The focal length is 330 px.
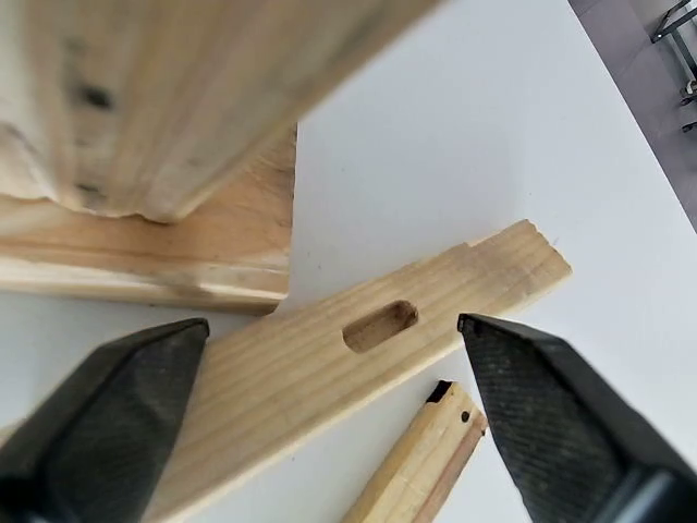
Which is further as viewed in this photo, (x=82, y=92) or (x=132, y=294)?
(x=132, y=294)

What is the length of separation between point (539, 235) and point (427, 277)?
0.226 feet

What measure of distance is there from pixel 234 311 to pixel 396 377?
0.057m

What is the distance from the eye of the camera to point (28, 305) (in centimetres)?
9.1

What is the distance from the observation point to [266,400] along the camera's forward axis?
0.300 ft

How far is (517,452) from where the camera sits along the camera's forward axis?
73 millimetres

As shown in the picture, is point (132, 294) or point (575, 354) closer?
point (575, 354)

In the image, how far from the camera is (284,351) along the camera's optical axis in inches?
3.94

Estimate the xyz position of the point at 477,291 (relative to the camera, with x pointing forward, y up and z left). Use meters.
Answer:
(0.128, 0.000, -0.052)

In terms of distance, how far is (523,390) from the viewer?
0.236 feet

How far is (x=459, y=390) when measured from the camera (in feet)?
0.423

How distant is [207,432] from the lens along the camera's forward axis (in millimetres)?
85

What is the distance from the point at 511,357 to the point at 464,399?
0.059 m

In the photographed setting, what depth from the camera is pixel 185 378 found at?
0.082 metres

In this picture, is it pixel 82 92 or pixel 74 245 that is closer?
pixel 82 92

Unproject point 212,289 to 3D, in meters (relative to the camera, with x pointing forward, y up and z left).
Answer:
(0.092, 0.000, 0.036)

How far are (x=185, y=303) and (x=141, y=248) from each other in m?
0.021

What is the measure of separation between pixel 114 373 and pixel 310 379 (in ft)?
0.162

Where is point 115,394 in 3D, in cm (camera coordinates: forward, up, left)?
(6.1, -1.9, 4.2)

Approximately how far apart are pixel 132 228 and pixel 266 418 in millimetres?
61

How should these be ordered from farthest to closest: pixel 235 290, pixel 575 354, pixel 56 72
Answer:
pixel 235 290, pixel 575 354, pixel 56 72

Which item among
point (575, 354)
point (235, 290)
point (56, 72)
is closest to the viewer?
point (56, 72)

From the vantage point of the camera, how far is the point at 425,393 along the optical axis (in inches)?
5.20
